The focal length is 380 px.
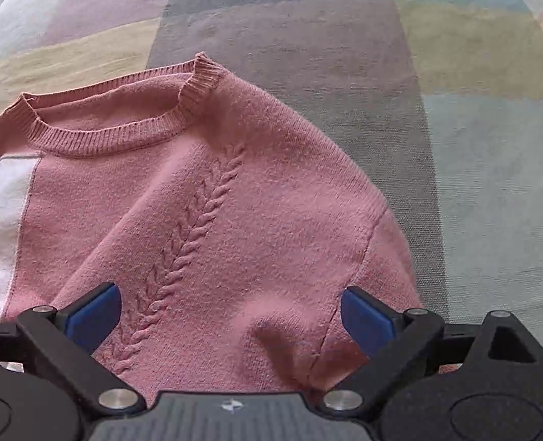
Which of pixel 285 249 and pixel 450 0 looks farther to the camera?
pixel 450 0

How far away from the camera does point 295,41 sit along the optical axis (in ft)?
1.031

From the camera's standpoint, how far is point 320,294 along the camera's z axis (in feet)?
0.639

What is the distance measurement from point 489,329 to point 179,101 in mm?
270

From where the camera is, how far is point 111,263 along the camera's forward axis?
224 mm

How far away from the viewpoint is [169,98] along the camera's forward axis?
29.0 cm

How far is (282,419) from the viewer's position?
0.181 ft

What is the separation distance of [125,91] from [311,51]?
166 millimetres

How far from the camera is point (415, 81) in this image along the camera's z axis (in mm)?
286

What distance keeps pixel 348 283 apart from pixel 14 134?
34.4 cm

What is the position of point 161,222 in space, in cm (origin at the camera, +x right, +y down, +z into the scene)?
(-7.1, 0.2, 23.9)

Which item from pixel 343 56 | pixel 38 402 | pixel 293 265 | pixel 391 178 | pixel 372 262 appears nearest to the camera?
pixel 38 402

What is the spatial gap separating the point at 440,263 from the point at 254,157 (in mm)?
147

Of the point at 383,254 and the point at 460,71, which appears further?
the point at 460,71

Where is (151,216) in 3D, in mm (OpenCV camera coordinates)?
(-78, -2, 239)

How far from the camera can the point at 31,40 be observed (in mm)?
379

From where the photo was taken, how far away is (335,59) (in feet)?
0.991

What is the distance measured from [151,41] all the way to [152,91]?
0.088 m

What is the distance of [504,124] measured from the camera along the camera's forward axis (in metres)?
0.264

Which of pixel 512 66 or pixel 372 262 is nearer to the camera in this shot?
pixel 372 262

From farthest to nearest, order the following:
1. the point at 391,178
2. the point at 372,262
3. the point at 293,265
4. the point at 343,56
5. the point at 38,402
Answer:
1. the point at 343,56
2. the point at 391,178
3. the point at 293,265
4. the point at 372,262
5. the point at 38,402

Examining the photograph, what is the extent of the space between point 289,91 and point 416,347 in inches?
10.01

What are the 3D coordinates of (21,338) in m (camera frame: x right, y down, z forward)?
(-0.059, 0.029, 0.073)
